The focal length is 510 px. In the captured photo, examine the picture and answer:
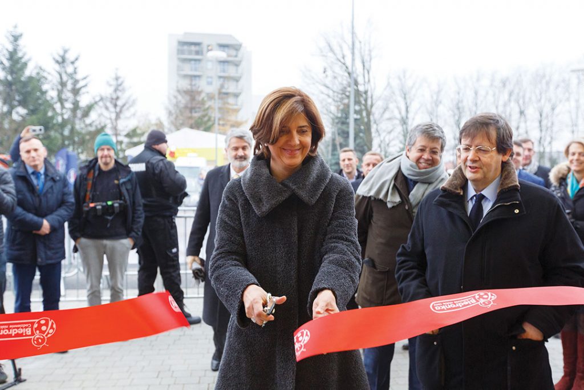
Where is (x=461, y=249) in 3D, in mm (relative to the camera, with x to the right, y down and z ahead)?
(887, 284, 2662)

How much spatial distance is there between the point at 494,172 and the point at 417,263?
2.28 feet

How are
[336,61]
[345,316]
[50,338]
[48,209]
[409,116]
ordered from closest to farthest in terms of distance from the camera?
[345,316], [50,338], [48,209], [336,61], [409,116]

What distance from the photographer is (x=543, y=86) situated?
37.7 metres

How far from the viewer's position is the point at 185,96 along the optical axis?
51.5m

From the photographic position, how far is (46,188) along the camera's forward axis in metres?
5.74

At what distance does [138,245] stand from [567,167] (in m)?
5.27

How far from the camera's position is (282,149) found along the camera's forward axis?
2176 millimetres

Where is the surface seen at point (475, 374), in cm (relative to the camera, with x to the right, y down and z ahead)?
(94, 92, 260)

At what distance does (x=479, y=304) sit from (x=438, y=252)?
47 cm

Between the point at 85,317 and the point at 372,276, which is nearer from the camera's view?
the point at 85,317

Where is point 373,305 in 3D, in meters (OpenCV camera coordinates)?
(0.68, 0.91, 4.21)

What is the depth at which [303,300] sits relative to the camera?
7.08 ft

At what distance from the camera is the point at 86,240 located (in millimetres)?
6176

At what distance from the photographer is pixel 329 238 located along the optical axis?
2164mm

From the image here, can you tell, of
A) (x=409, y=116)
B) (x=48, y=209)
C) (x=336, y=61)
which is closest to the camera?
(x=48, y=209)

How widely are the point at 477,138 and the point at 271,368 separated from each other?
63.2 inches

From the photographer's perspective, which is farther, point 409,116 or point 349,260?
point 409,116

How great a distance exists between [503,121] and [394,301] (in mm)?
1869

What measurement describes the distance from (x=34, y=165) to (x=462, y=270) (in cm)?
491

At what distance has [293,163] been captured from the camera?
2178mm

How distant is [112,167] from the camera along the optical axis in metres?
6.35

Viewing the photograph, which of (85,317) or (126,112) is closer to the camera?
(85,317)
